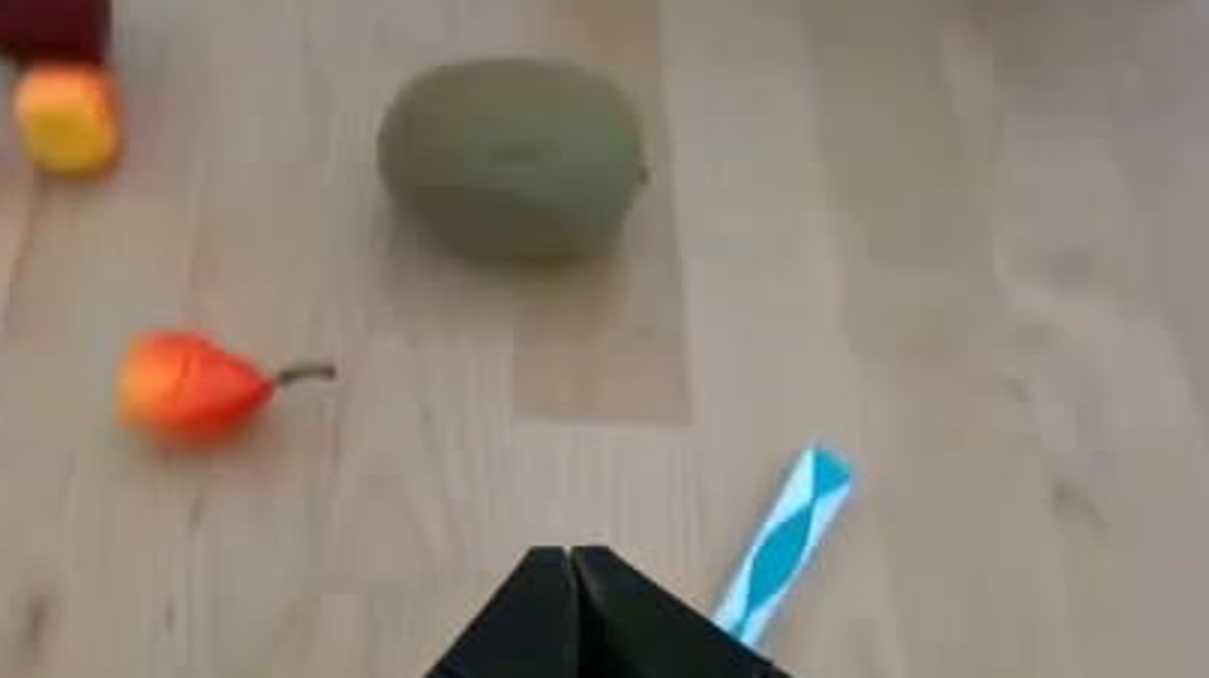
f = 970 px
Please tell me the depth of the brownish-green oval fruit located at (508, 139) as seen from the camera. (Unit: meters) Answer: 0.253 m
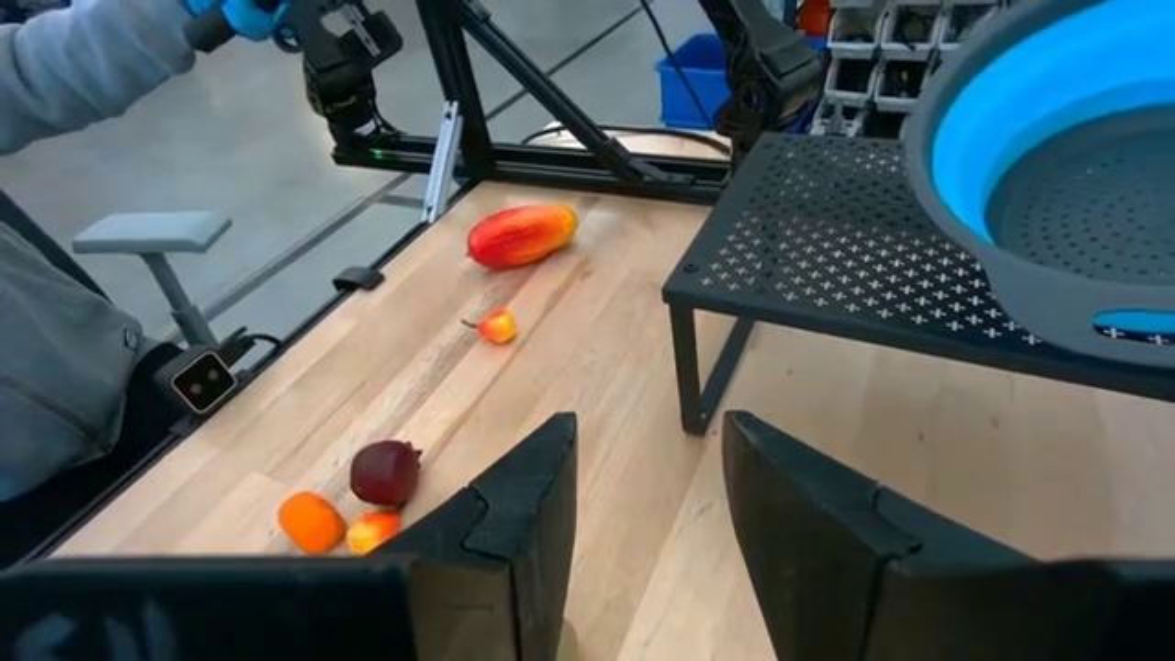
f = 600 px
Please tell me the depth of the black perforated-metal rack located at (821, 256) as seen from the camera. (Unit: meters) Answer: 0.376 m
